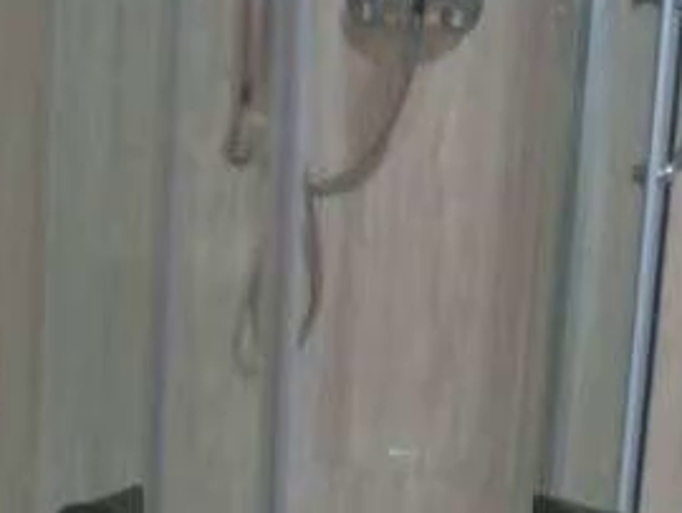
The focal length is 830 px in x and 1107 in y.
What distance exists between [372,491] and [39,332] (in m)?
0.55

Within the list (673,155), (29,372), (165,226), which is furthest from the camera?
(29,372)

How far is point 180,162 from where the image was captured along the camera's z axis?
49.5 centimetres

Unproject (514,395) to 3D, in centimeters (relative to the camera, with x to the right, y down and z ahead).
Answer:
(26.4, 16.1, 130.1)

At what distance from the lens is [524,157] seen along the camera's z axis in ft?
4.21

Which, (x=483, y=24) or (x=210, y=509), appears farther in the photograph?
(x=483, y=24)

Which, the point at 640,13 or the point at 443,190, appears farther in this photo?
the point at 443,190

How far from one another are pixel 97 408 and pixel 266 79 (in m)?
0.89

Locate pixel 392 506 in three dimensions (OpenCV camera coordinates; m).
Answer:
(0.077, 0.295, 1.310)

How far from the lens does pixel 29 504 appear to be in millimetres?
1246

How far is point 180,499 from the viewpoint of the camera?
0.52 m

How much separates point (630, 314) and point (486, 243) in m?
0.41

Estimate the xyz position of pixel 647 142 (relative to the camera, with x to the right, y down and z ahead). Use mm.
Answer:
(319, -90, 882)

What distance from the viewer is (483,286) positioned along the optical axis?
1.29 m

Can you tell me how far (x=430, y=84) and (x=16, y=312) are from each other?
664 mm

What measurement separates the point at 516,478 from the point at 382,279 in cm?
31.0

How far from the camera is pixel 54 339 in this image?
1284 millimetres

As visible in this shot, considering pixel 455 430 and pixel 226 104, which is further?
pixel 455 430

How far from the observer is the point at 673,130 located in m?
0.88

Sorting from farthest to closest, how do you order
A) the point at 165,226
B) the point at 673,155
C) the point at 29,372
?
1. the point at 29,372
2. the point at 673,155
3. the point at 165,226

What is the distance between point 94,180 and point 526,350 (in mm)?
699

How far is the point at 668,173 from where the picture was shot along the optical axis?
88.2cm

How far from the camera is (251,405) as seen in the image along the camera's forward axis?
533 millimetres
